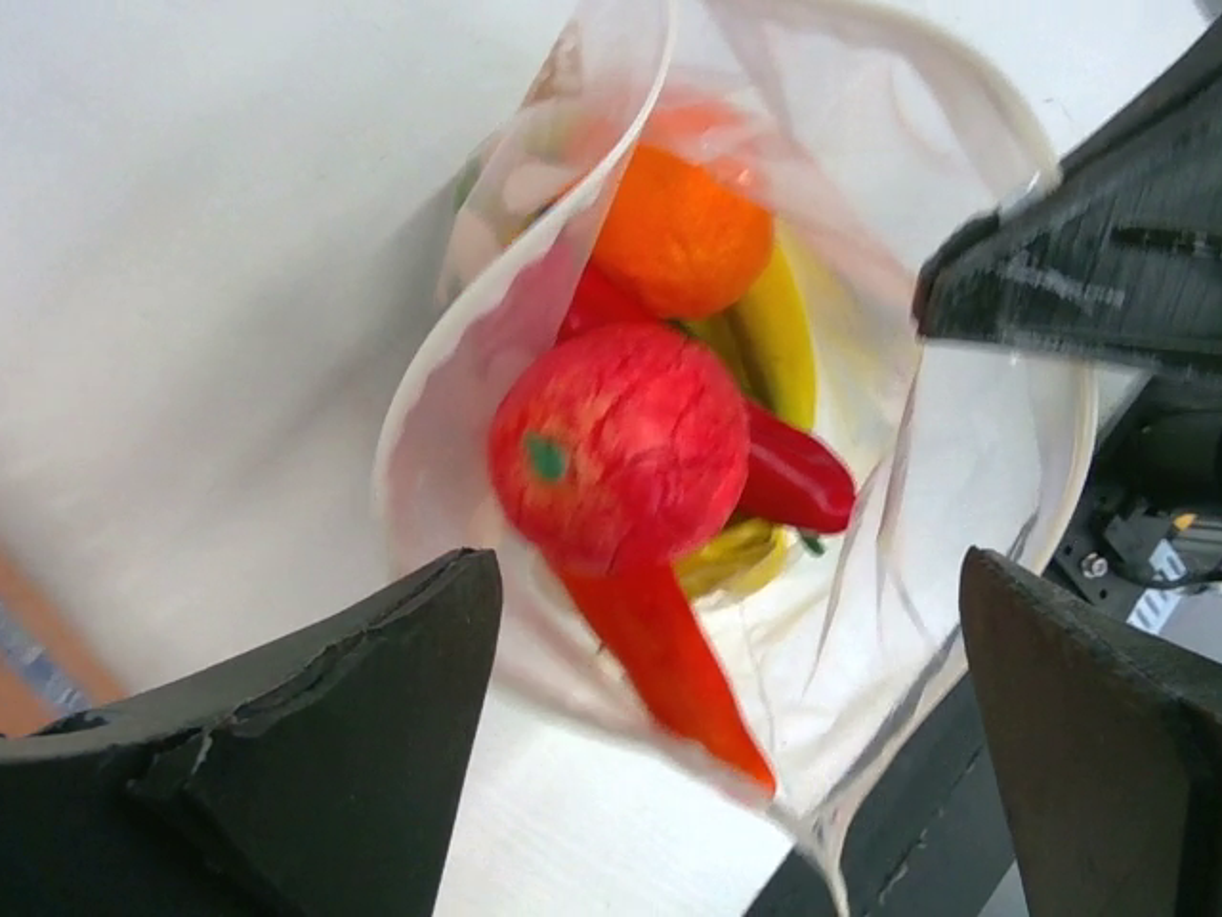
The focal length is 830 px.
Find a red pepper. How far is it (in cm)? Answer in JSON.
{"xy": [800, 486], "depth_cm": 25.7}
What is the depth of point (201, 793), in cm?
6.7
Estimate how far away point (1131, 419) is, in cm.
49.8
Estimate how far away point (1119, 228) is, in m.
0.141
